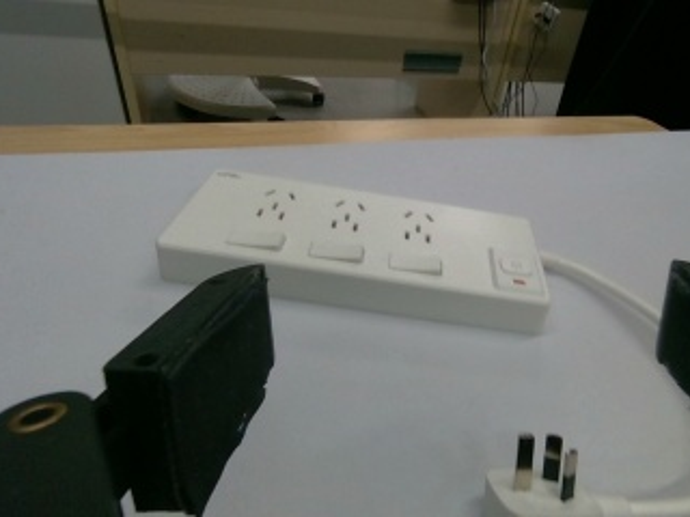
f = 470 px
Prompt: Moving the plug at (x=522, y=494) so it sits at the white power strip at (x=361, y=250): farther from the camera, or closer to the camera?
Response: Farther.

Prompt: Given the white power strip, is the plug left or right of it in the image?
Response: Right.

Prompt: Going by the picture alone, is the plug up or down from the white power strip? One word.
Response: Down.

